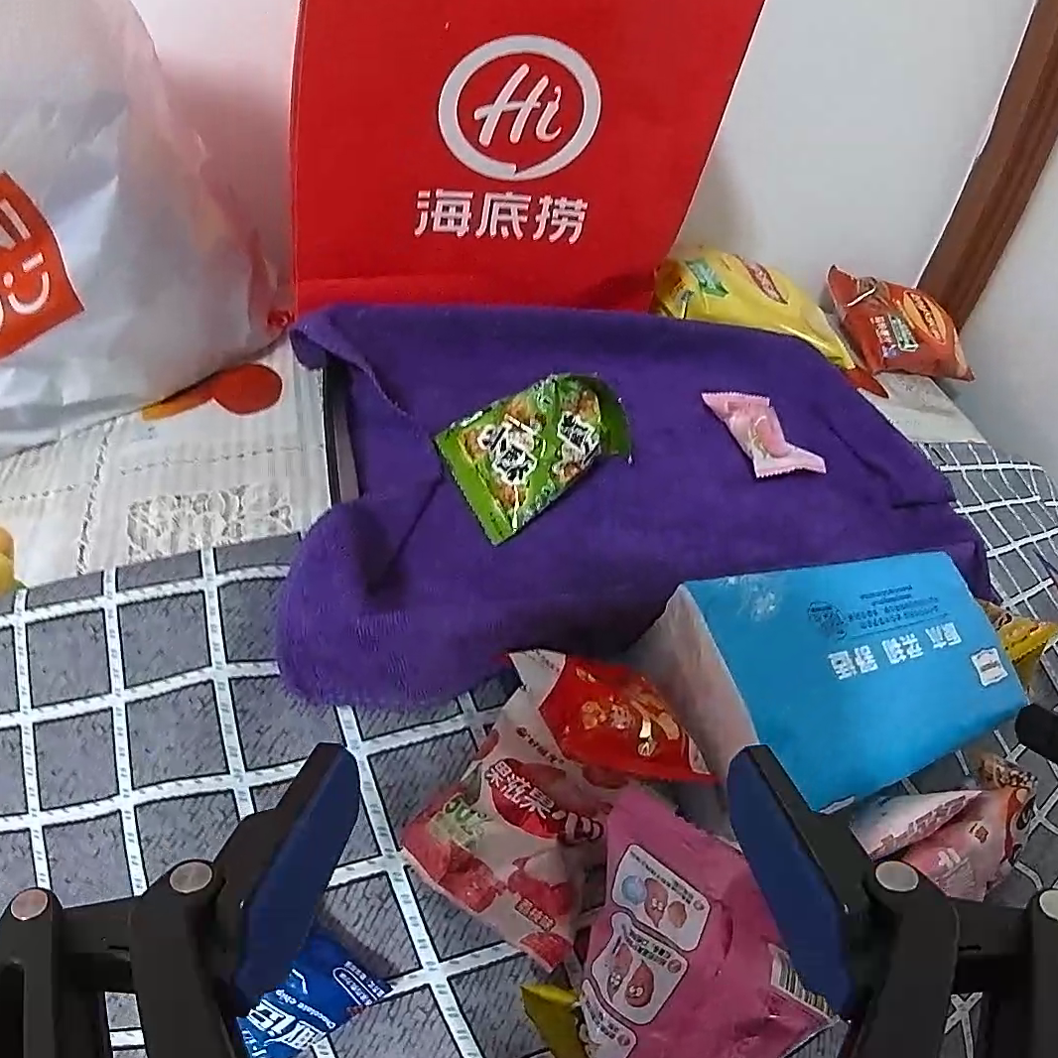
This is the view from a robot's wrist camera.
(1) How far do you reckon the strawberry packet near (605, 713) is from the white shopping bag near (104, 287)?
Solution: ~27.9 centimeters.
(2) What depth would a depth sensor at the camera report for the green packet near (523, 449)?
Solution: ~25.6 centimeters.
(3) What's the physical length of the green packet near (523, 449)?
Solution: ~8.3 centimeters.
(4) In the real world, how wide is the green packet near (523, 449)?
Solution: ~4.8 centimeters.
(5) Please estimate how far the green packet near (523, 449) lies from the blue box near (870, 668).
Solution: ~16.4 centimeters.
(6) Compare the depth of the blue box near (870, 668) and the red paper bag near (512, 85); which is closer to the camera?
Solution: The blue box.
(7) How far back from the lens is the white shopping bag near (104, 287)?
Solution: ~19.8 centimeters.
